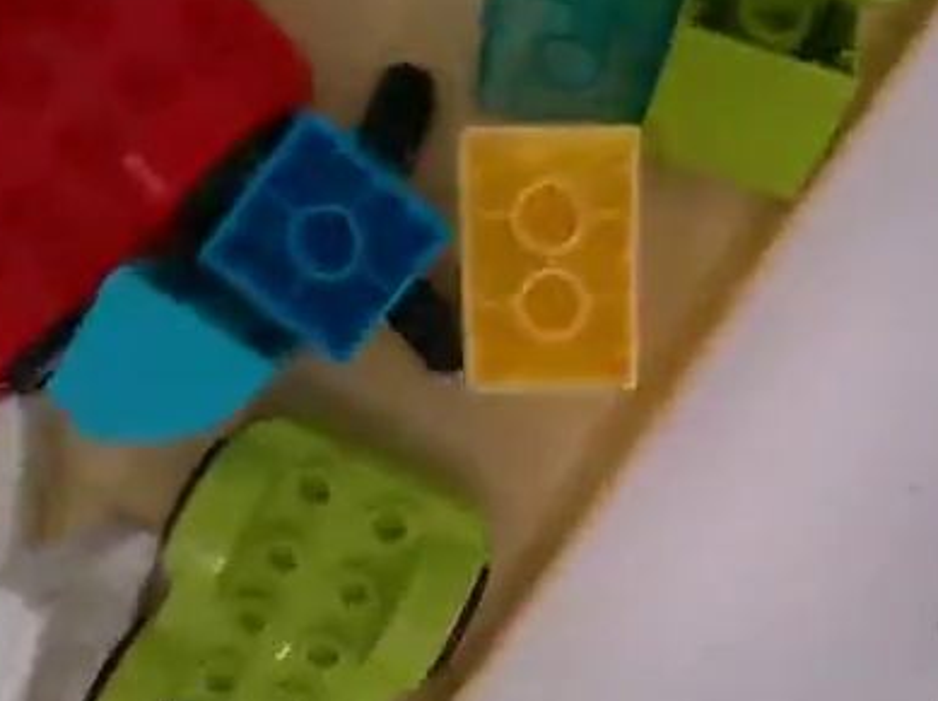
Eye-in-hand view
Question: Judging by the image, how wide do you think the yellow brick seen at 550,261 is in centimeters? A rough figure will do.
Answer: 3

Question: Compute the real length of the yellow brick seen at 550,261. Report lengths in centimeters. A rough figure will do.
Answer: 5

Question: How far apart, point to point, are the teal brick seen at 582,3 and the blue brick seen at 326,237 in centimeters? A rough figure will do.
Answer: 6

Question: What distance is the yellow brick seen at 550,261 from the camera at in centimeters? A rough figure will do.
Answer: 18

Question: What distance is the teal brick seen at 582,3 from the camera at in centimeters? A rough figure will do.
Answer: 17

Question: depth from camera for the blue brick seen at 326,237
Report lengths in centimeters. A rough figure will do.
Answer: 17

